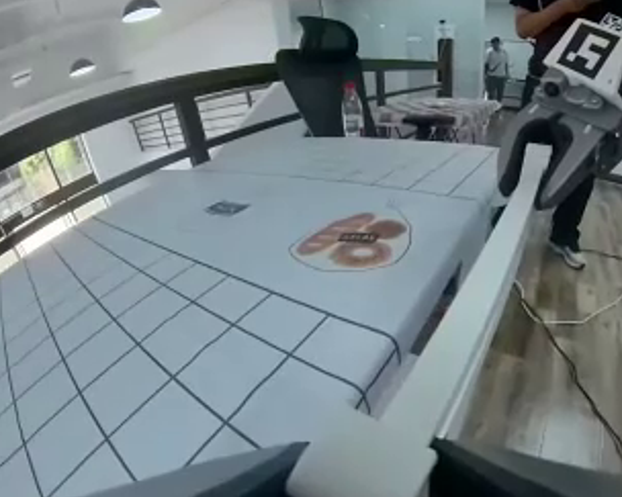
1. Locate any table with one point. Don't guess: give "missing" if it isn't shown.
(111,373)
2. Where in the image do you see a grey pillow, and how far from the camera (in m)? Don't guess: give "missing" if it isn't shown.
missing
